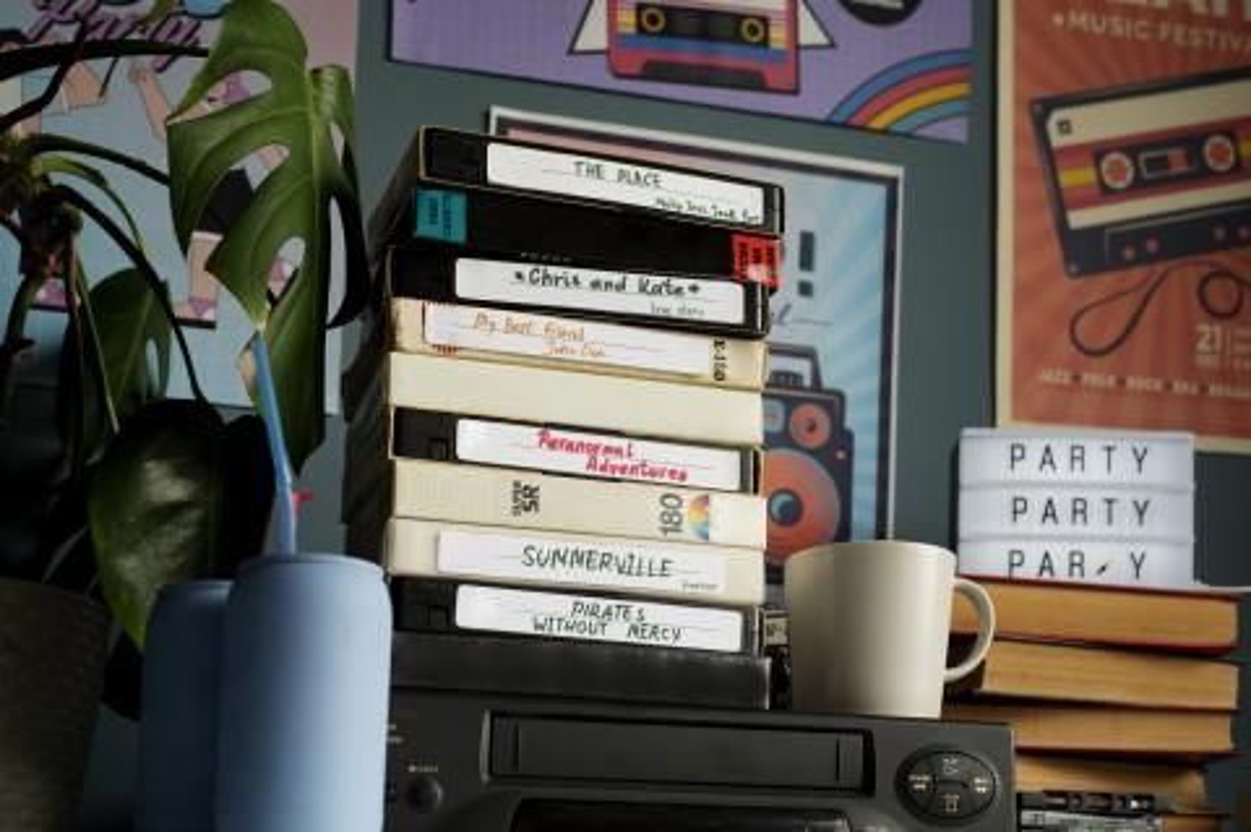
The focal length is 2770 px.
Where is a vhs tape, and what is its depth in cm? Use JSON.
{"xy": [551, 345], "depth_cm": 132.0}
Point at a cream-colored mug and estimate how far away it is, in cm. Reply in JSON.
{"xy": [877, 627], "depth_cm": 134.6}
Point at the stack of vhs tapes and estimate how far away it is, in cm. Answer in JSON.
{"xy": [564, 421], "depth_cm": 131.5}
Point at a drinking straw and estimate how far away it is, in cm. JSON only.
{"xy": [274, 444], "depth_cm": 119.0}
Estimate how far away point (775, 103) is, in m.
1.717
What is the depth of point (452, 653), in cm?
126.2
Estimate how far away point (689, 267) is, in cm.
135.1
